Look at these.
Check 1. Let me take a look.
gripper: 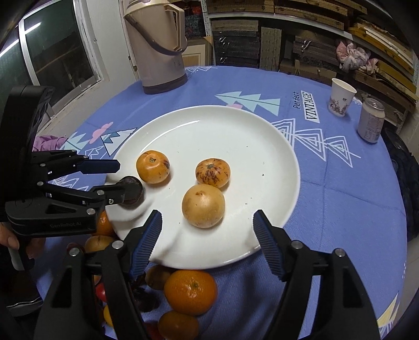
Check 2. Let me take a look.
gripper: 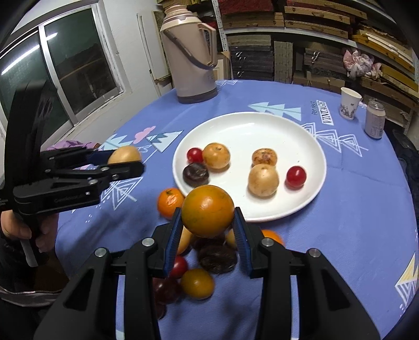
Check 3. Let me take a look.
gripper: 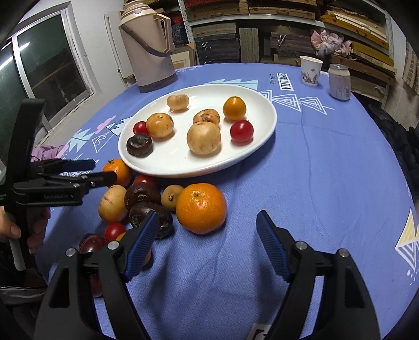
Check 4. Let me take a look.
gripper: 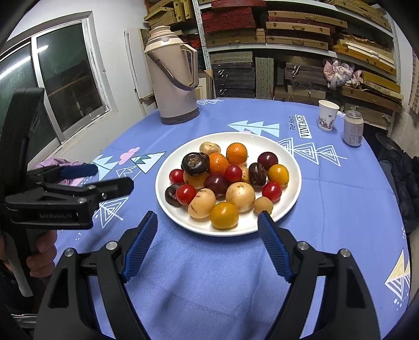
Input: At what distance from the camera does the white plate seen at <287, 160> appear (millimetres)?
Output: The depth of the white plate seen at <287, 160> is 279 mm.
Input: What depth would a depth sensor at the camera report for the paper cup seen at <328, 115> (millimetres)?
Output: The distance between the lens and the paper cup seen at <328, 115> is 357 mm.
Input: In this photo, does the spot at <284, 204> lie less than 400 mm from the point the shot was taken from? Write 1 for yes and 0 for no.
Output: 1
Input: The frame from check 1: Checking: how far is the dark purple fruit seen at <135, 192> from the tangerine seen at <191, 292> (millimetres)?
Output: The dark purple fruit seen at <135, 192> and the tangerine seen at <191, 292> are 131 mm apart.
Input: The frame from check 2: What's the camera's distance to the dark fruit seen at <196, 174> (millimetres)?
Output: The dark fruit seen at <196, 174> has a depth from the camera of 239 mm.
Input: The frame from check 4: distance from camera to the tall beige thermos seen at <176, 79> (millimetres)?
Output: From where the picture was taken, the tall beige thermos seen at <176, 79> is about 448 mm away.
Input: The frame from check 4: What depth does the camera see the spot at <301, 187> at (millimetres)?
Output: The spot at <301, 187> has a depth from the camera of 255 mm.
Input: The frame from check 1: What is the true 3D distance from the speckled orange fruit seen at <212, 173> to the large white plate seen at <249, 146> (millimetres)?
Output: distance from the speckled orange fruit seen at <212, 173> to the large white plate seen at <249, 146> is roughly 92 mm
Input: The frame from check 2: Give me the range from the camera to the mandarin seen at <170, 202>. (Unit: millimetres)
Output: The estimated depth of the mandarin seen at <170, 202> from the camera is 208 mm.
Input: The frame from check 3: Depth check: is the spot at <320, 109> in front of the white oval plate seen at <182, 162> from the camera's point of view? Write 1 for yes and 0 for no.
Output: 0
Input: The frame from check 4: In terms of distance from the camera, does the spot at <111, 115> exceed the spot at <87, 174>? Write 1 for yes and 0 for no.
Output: 1
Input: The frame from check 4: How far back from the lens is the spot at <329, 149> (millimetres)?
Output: The depth of the spot at <329, 149> is 316 mm.
